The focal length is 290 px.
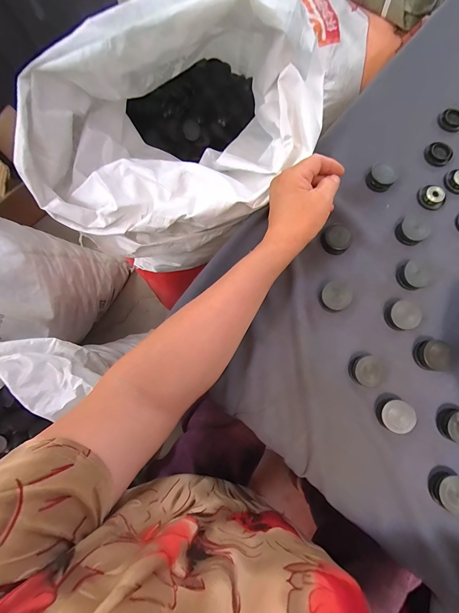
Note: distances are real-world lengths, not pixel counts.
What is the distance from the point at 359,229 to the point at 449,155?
0.158 meters

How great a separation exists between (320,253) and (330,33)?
0.620 meters

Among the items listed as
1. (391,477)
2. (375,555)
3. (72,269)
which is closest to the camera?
(391,477)

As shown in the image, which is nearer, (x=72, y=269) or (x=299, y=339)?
(x=299, y=339)

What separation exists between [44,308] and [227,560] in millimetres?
558

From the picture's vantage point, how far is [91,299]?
28.24 inches

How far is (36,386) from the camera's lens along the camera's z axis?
378 mm

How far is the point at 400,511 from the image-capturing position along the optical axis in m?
0.292

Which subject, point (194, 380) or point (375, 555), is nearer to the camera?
point (194, 380)

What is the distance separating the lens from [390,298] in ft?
1.114

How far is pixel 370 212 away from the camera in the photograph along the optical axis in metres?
0.366

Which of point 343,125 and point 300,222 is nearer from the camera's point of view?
point 300,222

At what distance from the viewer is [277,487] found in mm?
733

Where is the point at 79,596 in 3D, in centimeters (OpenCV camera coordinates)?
(-8.5, 16.4, 16.3)

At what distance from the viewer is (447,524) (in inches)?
11.11

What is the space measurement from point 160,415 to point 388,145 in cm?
44.2

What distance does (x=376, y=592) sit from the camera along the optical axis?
0.335 m

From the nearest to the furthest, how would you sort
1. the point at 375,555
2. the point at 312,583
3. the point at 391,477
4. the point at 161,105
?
the point at 312,583
the point at 391,477
the point at 375,555
the point at 161,105

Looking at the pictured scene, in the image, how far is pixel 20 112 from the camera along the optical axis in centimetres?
34.0

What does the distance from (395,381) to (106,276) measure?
27.55 inches

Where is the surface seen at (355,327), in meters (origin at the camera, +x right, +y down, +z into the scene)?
(0.146, 0.024, 0.335)

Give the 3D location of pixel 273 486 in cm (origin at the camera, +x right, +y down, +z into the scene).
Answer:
(11.3, 45.5, 73.3)

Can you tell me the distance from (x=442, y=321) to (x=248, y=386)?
23.6 centimetres
